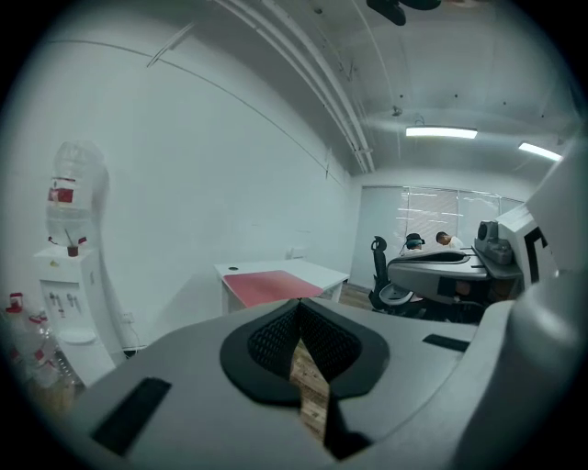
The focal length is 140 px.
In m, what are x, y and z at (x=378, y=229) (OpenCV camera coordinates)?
(1.787, -0.090, 2.720)

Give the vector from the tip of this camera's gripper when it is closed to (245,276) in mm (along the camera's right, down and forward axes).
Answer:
(-286, 194, 633)

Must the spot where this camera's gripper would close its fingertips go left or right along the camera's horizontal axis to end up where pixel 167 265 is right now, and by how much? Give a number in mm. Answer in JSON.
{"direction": "left", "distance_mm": 802}

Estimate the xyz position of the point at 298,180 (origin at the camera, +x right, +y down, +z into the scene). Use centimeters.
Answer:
(3.9, -62.1, 156.4)

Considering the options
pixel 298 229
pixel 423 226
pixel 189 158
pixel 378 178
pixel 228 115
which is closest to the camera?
pixel 189 158

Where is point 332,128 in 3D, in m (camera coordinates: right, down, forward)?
(0.673, -1.905, 2.110)

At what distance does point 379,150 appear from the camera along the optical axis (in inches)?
105.04

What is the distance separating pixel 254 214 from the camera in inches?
45.87

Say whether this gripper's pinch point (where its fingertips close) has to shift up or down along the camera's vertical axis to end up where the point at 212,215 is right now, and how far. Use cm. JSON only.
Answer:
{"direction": "up", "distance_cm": 18.0}

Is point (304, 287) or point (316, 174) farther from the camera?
point (316, 174)

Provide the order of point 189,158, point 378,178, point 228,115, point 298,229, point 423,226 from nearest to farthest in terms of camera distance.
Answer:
1. point 189,158
2. point 228,115
3. point 298,229
4. point 423,226
5. point 378,178

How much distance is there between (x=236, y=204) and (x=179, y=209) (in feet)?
1.366

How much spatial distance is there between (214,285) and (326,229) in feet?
5.799

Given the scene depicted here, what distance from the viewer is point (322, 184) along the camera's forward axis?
1.985 m

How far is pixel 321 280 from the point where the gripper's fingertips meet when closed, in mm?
825

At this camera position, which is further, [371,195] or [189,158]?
[371,195]

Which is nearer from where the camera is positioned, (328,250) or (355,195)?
(328,250)

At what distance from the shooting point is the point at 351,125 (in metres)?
1.634

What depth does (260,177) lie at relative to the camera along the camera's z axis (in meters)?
1.164

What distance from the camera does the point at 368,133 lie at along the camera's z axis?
2.170 m

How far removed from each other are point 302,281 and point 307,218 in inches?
42.99

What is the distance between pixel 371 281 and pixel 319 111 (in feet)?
11.060

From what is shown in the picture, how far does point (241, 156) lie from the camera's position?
0.981 metres

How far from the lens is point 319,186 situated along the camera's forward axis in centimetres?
193.0

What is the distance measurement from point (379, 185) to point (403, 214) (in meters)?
0.802

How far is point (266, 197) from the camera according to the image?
125.4cm

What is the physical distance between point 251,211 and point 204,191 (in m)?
0.413
